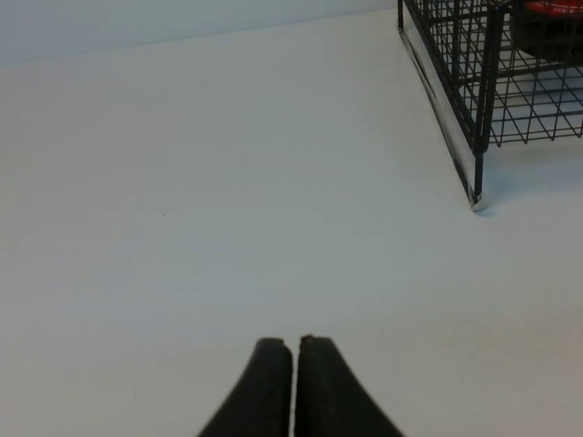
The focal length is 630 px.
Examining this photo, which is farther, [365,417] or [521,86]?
[521,86]

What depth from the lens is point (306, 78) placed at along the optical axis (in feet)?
1.807

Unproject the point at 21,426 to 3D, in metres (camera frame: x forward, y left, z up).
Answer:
(0.318, 0.136, -0.105)

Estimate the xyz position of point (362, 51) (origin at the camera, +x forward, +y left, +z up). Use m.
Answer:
(0.575, -0.064, 0.151)

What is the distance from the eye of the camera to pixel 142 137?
0.511m

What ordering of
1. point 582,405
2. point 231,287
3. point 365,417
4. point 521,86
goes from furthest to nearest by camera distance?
point 521,86, point 231,287, point 582,405, point 365,417

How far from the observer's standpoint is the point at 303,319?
13.64 inches

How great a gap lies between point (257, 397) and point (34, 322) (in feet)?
1.048

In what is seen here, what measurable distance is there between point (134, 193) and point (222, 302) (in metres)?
0.135

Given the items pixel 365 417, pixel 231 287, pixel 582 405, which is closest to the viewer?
pixel 365 417

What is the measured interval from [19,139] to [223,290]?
272 mm

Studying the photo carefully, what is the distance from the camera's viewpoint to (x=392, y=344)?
32.6cm

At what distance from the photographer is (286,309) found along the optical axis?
35.3cm

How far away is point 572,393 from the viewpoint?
293mm

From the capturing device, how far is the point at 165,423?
308 mm

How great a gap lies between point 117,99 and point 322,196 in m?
0.240

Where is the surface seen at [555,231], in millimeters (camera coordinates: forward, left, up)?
(375, -155, -7)

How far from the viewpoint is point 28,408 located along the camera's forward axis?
0.326 meters

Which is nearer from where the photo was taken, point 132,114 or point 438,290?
point 438,290

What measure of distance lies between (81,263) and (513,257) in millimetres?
265

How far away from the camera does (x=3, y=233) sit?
439mm

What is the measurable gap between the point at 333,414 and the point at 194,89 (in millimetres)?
502

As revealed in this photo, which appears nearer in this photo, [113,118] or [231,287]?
[231,287]
